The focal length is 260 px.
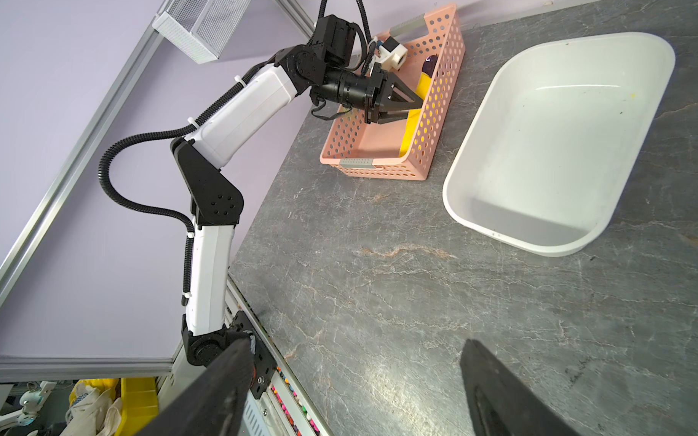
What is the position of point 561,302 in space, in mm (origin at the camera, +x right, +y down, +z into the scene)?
(231, 86, 275)

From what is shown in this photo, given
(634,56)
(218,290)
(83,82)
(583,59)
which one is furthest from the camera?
(83,82)

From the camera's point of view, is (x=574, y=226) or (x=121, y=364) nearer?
(x=574, y=226)

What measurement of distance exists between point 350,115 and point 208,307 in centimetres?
44.1

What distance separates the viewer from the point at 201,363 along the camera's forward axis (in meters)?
0.47

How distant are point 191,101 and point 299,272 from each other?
0.48m

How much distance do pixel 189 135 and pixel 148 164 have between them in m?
0.35

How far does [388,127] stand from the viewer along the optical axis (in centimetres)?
53.6

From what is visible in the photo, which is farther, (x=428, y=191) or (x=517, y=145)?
(x=428, y=191)

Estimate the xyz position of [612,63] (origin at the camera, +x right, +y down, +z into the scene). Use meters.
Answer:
(0.308, -0.169, 0.284)

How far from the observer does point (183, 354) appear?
760 millimetres

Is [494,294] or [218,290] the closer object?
[494,294]

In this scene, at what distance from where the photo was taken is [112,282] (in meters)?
0.65

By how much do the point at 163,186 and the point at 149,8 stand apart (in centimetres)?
36.7

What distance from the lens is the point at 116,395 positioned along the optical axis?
0.73 m

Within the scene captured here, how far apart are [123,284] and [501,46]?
3.170 ft

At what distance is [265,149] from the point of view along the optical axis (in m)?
0.76

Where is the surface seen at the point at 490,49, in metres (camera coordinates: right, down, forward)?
(0.254, -0.283, 0.441)

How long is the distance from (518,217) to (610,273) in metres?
0.10

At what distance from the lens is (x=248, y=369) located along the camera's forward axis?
0.350 ft

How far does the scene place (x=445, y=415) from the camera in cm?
31.0

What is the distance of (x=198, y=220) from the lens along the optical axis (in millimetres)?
391

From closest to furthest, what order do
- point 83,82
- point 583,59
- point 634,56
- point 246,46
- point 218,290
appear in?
1. point 634,56
2. point 583,59
3. point 218,290
4. point 83,82
5. point 246,46
